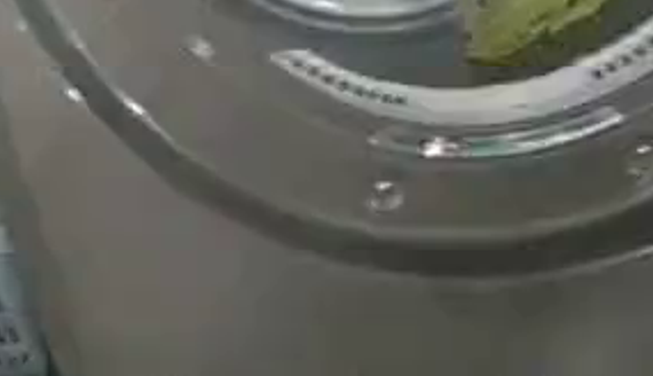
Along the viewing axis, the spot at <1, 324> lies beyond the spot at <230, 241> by 2.7 cm.
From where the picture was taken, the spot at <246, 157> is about 3.7 cm away.
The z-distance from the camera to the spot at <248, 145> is 3.7 cm.
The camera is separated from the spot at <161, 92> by 3.6 cm.
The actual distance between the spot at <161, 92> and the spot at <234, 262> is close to 0.9 cm.
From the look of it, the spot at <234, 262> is 3.9 cm from the camera.
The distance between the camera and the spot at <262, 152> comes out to 3.7 cm.
